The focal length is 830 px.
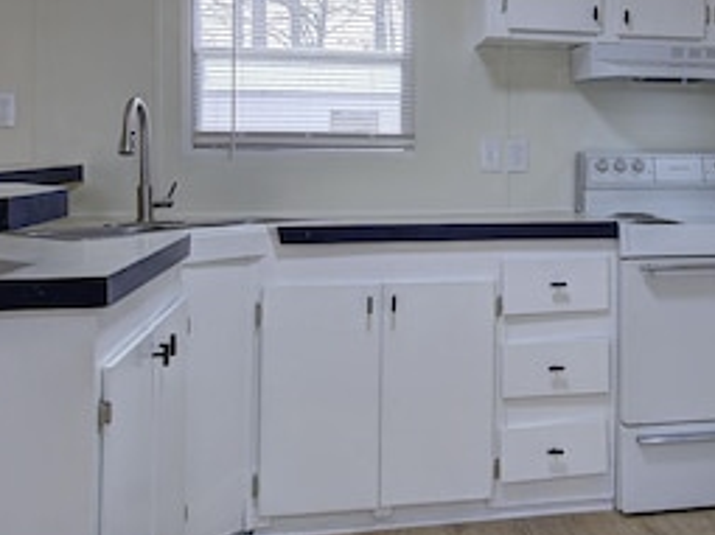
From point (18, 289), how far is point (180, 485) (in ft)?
3.40

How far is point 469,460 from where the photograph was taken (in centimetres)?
267

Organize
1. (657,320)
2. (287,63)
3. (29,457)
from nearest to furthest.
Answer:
(29,457), (657,320), (287,63)

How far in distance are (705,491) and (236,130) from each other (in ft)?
6.61

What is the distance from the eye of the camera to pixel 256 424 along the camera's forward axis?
8.76 ft

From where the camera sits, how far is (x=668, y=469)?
103 inches

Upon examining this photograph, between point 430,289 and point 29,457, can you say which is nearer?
point 29,457

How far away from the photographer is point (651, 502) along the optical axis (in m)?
2.64

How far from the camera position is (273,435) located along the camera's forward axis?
267 centimetres

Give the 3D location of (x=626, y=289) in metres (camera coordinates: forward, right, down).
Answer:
(2.57, 0.86, 0.08)

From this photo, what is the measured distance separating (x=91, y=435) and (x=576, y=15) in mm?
1911

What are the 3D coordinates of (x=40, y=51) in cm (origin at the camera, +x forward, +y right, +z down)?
(310, -105, -76)

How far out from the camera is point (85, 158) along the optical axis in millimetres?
3151

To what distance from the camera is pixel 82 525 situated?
1.67 m

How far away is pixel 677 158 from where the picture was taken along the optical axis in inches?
116

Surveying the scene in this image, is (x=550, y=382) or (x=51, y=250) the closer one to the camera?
(x=51, y=250)

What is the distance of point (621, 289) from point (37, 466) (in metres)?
1.67

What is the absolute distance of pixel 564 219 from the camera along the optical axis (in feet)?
8.60

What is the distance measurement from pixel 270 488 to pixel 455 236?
2.99ft

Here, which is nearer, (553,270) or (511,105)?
(553,270)

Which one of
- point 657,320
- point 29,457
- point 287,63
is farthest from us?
point 287,63

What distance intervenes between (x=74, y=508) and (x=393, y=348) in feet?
3.75

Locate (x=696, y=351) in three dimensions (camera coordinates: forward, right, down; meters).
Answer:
(2.56, 1.09, 0.28)
